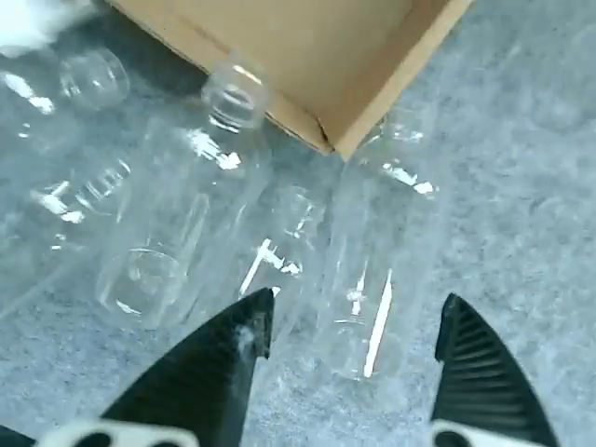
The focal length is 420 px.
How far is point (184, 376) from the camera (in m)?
0.090
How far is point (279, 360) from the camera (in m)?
0.218
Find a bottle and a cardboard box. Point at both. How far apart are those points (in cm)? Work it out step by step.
Bottle: pixel (187, 197), depth: about 18.6 cm
Cardboard box: pixel (338, 60), depth: about 16.6 cm
Difference in the image plane: about 8.4 cm
Depth difference = 18.6 - 16.6 = 2.0 cm
Total distance = sqrt(difference in the image plane^2 + depth difference^2) = sqrt(8.4^2 + 2.0^2) = 8.6 cm
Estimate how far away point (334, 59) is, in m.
0.165
